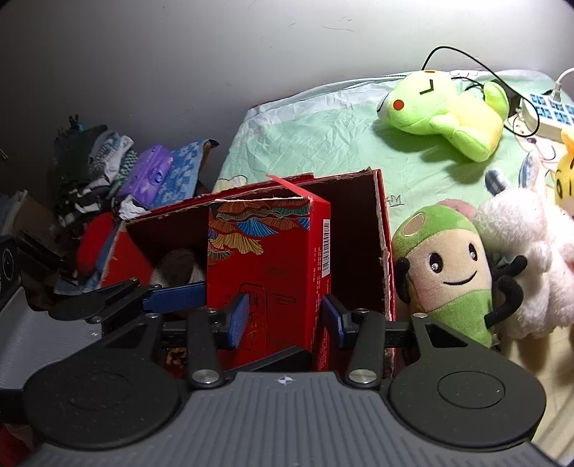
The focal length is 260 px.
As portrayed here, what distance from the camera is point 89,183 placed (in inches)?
21.02

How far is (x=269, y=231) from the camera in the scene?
0.140m

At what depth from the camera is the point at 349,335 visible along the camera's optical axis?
8.9 cm

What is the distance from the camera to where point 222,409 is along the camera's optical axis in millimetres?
44

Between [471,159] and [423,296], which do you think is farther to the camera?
[471,159]

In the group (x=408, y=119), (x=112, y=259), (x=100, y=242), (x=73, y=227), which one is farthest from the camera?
(x=73, y=227)

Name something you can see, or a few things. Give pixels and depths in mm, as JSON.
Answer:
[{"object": "green sheet", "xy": [323, 143], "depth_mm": 425}, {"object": "tall red box", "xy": [267, 272], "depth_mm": 140}, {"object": "open red carton", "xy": [386, 251], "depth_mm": 148}]

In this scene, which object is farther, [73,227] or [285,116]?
[73,227]

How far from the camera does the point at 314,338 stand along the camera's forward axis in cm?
12.8

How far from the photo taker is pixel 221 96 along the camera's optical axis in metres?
0.594

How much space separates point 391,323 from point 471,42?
61.7 centimetres

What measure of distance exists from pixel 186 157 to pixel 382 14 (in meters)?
0.551

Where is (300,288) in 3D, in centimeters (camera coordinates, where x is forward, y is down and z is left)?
(13.0, 2.8, -0.7)

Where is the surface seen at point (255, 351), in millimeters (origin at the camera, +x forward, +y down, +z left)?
(142, 68, 17)

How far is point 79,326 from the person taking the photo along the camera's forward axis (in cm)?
11.2

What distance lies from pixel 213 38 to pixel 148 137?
40.0cm

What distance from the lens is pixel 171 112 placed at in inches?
25.44

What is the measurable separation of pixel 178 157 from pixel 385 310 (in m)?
0.639
